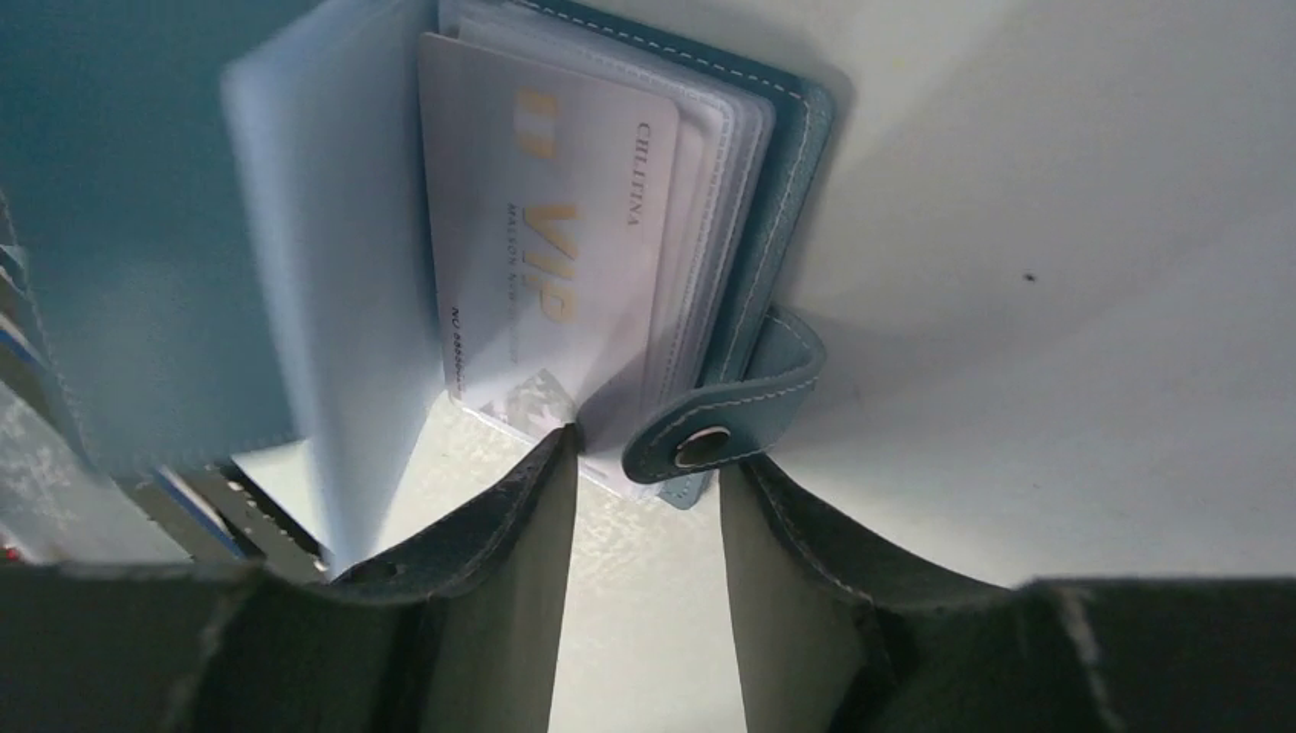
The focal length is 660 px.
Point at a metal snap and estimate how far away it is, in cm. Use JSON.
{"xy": [703, 443], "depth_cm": 11.9}
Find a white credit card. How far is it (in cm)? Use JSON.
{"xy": [546, 138], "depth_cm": 11.3}
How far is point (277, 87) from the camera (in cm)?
8.9
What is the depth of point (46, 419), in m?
0.368
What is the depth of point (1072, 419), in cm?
11.3
